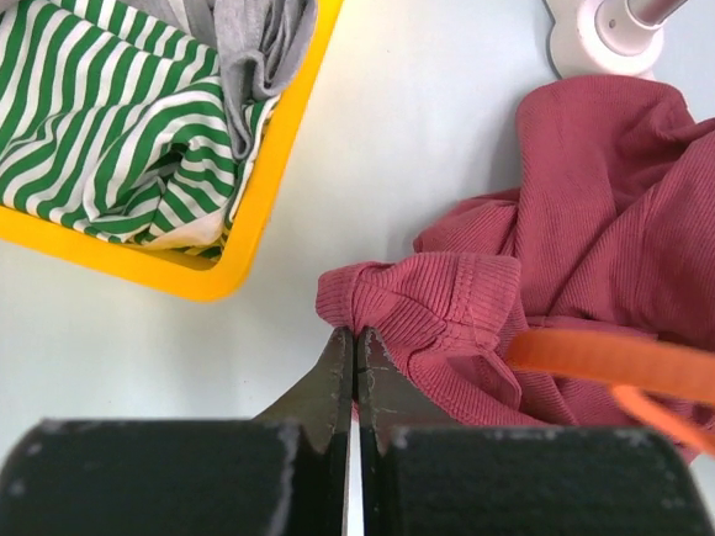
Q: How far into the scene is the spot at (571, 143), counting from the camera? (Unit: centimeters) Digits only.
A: 25.7
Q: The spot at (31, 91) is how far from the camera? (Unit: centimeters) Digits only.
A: 20.1
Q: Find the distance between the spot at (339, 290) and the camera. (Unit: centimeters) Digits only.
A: 14.4
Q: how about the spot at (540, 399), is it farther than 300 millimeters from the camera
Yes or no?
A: no
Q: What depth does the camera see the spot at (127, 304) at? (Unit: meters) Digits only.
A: 0.238
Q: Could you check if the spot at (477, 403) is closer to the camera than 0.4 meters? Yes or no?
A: yes
